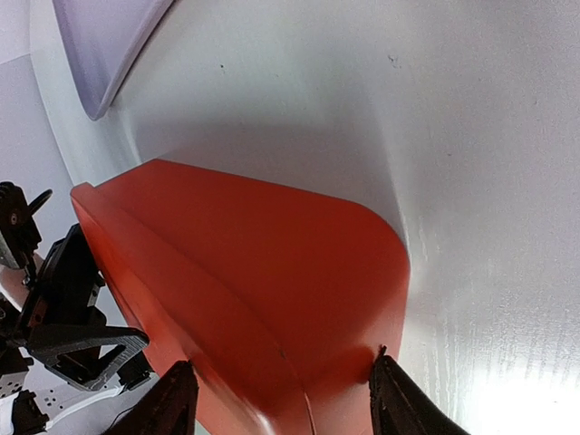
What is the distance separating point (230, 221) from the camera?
102mm

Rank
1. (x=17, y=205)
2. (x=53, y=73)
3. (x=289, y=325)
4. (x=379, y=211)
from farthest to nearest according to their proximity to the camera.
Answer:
(x=53, y=73), (x=17, y=205), (x=379, y=211), (x=289, y=325)

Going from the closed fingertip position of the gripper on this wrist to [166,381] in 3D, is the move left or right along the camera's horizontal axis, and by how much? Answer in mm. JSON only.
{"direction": "left", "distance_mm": 33}

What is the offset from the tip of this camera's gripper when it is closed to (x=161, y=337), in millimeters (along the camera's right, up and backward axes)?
(-45, 8, -11)

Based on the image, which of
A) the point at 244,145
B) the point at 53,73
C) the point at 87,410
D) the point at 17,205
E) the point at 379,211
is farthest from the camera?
the point at 87,410

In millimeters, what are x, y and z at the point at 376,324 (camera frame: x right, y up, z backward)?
(24, -28, -76)

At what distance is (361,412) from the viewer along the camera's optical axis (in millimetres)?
91

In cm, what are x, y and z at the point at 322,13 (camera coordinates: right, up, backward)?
(1.0, 5.4, -6.9)

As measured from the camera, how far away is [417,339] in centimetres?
10.3

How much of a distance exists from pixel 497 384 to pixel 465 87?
0.10 meters

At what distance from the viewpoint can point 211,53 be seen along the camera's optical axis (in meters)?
0.10

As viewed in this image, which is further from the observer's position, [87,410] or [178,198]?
[87,410]

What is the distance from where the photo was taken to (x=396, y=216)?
8.6cm

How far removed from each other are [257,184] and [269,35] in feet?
0.18

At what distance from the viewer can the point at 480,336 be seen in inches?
3.20

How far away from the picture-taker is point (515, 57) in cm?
4.5

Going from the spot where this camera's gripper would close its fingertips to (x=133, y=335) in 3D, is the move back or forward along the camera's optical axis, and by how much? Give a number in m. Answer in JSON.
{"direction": "forward", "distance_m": 0.066}

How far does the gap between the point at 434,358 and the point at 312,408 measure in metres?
0.06

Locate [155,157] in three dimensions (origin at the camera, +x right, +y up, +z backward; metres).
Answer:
(-0.082, 0.039, -0.187)

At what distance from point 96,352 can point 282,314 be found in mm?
195

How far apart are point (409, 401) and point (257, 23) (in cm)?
11.7

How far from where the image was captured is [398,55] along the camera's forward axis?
6.3 cm

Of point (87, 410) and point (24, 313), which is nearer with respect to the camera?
point (24, 313)

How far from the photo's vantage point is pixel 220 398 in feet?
0.25

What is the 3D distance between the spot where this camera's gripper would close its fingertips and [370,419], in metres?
0.04

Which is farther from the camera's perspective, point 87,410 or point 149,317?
point 87,410

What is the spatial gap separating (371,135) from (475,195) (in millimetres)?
31
